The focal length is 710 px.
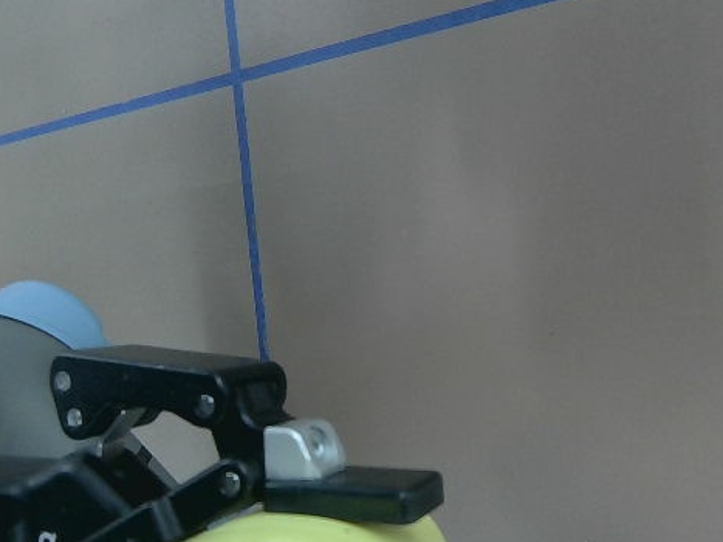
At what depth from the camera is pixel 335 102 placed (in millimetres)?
535

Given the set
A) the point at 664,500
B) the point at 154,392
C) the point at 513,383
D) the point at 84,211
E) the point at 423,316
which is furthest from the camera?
the point at 84,211

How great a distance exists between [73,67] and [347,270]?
0.36m

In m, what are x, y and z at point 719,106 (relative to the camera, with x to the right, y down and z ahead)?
(0.202, -0.093, 0.397)

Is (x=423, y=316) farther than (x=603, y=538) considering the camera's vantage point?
Yes

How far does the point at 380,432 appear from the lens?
21.21 inches

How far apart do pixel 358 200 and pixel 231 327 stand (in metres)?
0.17

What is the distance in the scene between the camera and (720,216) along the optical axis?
401mm

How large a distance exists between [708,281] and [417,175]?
202mm

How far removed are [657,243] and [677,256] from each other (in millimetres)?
13

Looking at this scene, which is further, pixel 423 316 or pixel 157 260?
pixel 157 260

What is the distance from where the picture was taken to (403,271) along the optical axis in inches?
20.32

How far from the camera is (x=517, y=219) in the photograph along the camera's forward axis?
46.6 centimetres

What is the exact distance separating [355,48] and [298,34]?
53 millimetres

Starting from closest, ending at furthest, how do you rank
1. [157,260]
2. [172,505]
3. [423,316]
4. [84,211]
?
[172,505] < [423,316] < [157,260] < [84,211]

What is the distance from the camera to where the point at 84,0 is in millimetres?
673

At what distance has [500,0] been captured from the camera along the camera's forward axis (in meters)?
0.46

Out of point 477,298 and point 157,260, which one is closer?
point 477,298

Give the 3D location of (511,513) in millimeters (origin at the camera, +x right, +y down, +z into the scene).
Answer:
(103, 167, 485)

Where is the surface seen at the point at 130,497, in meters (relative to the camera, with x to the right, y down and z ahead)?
(-0.069, 0.068, 0.216)

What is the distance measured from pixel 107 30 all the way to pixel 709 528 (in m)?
0.62

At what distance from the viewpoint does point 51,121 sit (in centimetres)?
71.4

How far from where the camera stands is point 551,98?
448mm
